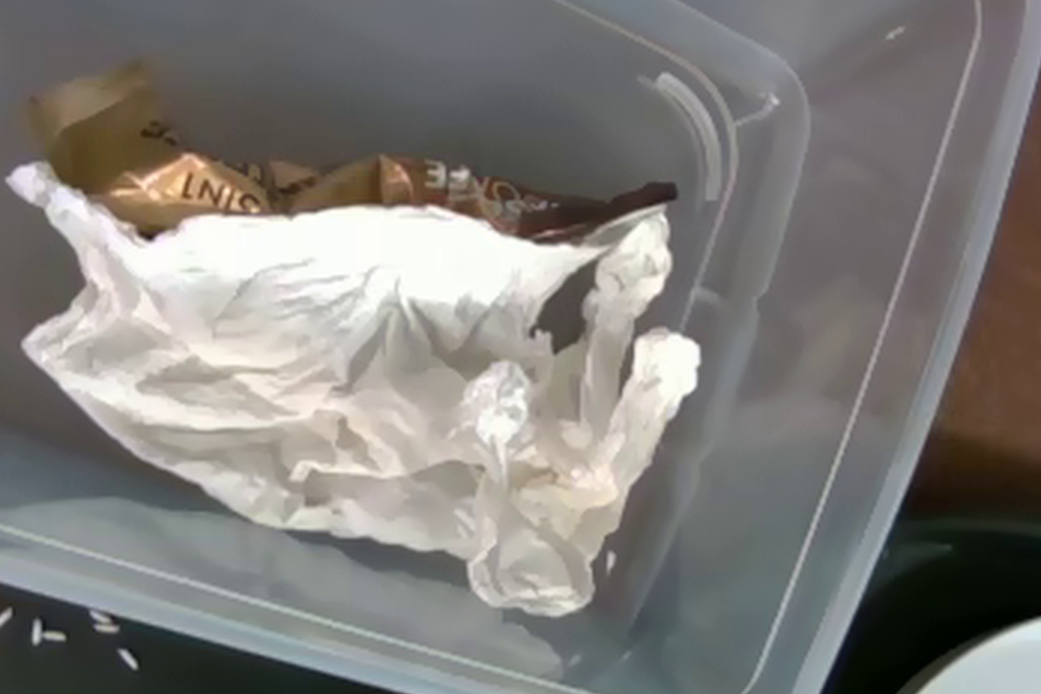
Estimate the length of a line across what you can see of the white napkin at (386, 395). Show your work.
Actual span: about 15.8 cm
Edges: (47, 371), (671, 416)
Apparent span = sqrt((671 - 47)^2 + (416 - 371)^2) = 626 px
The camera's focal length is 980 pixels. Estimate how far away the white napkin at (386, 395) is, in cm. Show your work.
Distance = focal length * actual span / apparent span = 980 * 15.8 / 626 = 24.7 cm
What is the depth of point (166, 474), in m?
0.255
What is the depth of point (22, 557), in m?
0.164
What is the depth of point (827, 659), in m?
0.196
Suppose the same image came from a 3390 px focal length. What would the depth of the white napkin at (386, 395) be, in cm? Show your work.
Distance = focal length * actual span / apparent span = 3390 * 15.8 / 626 = 85.6 cm
